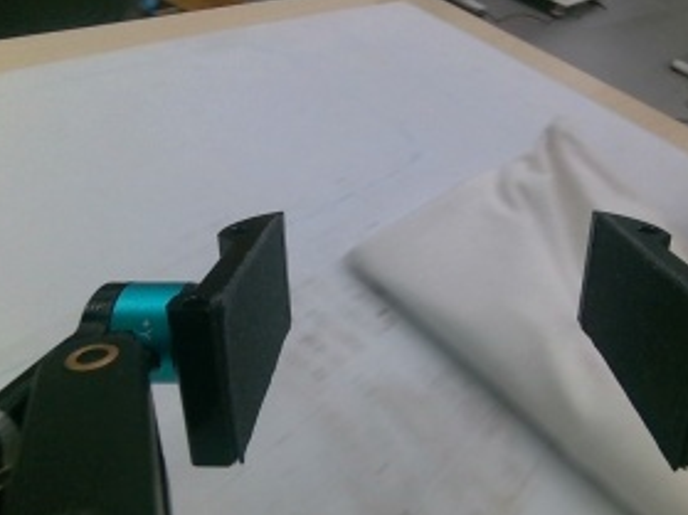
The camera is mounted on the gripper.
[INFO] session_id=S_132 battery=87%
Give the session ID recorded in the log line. S_132
Is pixel (339,11) farther from the camera than the cloth at (509,257)? yes
What's the range from the camera to pixel (156,245)? 25.6 cm
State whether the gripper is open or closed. The gripper is open.
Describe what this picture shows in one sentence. A black two-jawed gripper with a teal metallic part is held over a white tabletop with wooden edging, where a folded off-white cloth lies on the right.
